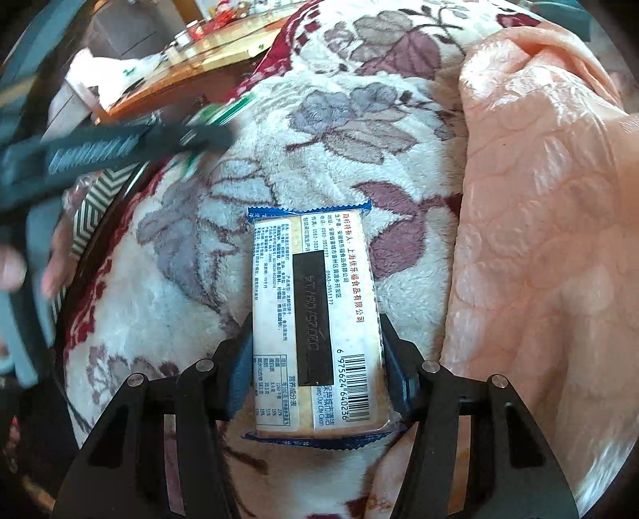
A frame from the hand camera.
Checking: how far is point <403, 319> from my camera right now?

The depth is 12.6 centimeters.

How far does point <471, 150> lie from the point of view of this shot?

Depth: 14.0 centimeters.

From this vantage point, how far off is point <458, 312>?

That's 11.9 centimeters.

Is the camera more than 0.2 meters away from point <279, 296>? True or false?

false

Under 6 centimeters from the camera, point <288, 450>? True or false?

false

